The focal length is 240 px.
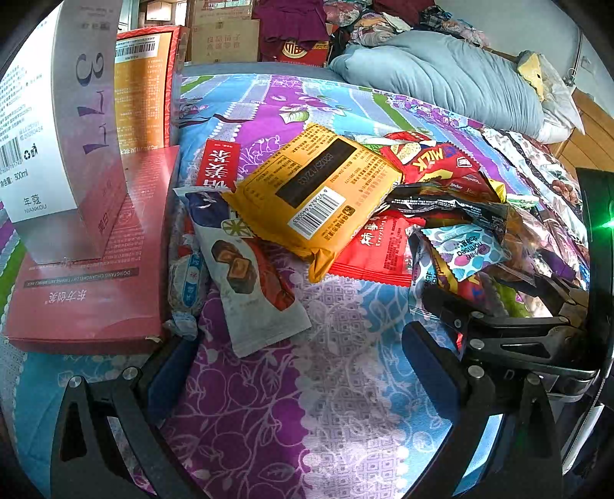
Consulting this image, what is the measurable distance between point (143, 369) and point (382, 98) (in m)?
0.669

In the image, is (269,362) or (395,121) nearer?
(269,362)

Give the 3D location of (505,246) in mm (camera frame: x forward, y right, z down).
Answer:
(127, 148, -7)

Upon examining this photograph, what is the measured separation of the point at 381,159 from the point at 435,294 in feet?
0.275

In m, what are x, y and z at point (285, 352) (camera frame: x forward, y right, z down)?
(0.099, -0.009, 0.044)

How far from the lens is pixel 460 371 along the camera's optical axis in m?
0.062

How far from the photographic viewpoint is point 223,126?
0.232m

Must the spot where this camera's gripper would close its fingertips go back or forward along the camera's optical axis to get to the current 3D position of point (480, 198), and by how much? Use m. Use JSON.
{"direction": "forward", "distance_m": 0.021}

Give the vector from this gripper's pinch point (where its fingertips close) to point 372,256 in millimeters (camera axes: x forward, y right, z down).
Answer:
(1, 38, -34)

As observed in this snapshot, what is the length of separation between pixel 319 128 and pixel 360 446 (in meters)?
0.178

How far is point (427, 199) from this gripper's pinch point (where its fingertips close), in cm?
10.4

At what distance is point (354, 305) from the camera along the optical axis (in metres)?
0.122

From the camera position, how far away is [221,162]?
0.173m

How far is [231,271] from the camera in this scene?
10.0cm

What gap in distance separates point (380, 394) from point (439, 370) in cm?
3.5

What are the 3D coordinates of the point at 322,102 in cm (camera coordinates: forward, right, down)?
(37.0, 3.1, -28.3)

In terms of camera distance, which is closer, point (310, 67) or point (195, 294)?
point (195, 294)

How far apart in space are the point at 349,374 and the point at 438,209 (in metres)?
0.114

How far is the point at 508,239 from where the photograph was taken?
0.125 m

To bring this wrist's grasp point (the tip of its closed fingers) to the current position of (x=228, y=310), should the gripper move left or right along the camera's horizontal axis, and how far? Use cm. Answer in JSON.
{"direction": "left", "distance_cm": 3.2}

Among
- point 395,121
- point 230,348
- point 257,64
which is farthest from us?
point 257,64

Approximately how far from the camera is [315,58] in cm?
108.4

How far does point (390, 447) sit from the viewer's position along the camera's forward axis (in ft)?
0.245

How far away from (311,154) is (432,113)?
60.7 cm

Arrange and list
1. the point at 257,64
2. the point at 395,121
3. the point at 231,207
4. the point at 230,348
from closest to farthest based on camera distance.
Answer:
the point at 230,348, the point at 231,207, the point at 395,121, the point at 257,64

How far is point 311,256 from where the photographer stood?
0.362 feet

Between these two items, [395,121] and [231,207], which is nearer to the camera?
[231,207]
